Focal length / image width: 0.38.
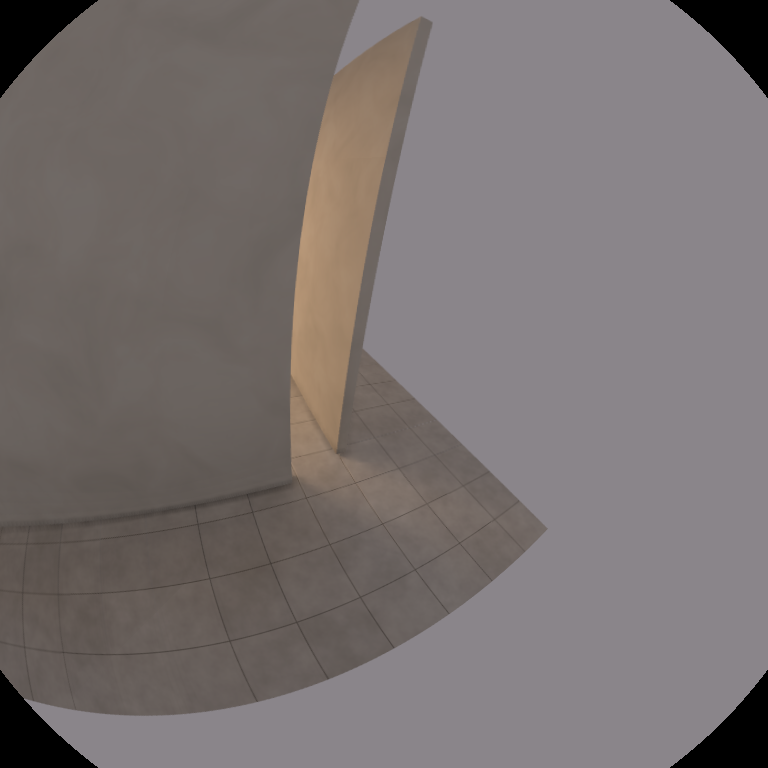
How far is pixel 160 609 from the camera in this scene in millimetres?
721

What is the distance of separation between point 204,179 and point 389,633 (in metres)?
1.857

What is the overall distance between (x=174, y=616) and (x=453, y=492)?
173.7 cm

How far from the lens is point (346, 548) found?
4.248ft

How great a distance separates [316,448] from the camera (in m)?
1.858

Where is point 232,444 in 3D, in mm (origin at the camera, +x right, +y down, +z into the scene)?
(-713, 285, 1209)

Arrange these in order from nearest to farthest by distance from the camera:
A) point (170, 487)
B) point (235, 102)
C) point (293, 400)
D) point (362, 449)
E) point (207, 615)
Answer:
point (235, 102) < point (207, 615) < point (170, 487) < point (362, 449) < point (293, 400)

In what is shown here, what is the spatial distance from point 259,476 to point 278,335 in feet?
2.673

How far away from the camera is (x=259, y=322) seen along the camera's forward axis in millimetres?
993

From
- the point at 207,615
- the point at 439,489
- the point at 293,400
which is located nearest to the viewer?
the point at 207,615

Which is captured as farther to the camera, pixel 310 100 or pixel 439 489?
pixel 439 489

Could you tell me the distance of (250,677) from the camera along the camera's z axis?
0.626m

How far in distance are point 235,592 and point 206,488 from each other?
0.563 metres

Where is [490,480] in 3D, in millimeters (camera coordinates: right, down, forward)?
(759, 687, 1882)

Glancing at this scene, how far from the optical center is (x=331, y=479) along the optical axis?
166.5cm

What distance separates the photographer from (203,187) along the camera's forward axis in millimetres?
623

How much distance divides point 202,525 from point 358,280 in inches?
58.45

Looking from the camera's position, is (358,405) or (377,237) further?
(358,405)

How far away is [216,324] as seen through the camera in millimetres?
902

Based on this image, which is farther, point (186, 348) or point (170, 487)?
point (170, 487)

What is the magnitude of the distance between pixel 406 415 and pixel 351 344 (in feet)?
3.578

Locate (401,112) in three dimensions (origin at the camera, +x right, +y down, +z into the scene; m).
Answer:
(0.076, -1.176, 0.855)

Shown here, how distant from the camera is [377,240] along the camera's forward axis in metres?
1.192
